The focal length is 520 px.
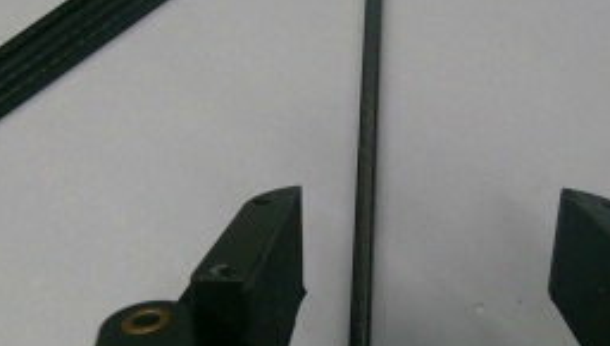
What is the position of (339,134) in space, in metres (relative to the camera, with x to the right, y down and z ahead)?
(0.011, -0.011, 0.157)

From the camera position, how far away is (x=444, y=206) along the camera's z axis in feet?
0.459

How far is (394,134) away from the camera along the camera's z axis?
154 millimetres

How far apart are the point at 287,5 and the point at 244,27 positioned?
0.017 m

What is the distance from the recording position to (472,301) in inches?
4.96

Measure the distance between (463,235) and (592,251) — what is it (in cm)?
5.6

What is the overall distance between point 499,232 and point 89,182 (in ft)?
0.393

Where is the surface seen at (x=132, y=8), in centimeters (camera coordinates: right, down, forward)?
(-5.9, -5.8, 19.3)

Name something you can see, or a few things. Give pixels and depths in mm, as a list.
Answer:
- thin black stick (365,139): 153 mm
- flat black ribbed strip (75,17): 195 mm

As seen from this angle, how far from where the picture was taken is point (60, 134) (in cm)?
17.5

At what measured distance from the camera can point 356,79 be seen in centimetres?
16.7

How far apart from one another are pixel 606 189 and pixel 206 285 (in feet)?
0.381

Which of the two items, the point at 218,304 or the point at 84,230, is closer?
the point at 218,304

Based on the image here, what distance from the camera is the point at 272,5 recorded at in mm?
189

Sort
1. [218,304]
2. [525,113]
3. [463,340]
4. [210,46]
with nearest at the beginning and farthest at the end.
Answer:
[218,304] → [463,340] → [525,113] → [210,46]

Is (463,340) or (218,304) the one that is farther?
(463,340)

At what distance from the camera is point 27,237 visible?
0.158m

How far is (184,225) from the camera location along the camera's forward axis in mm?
151
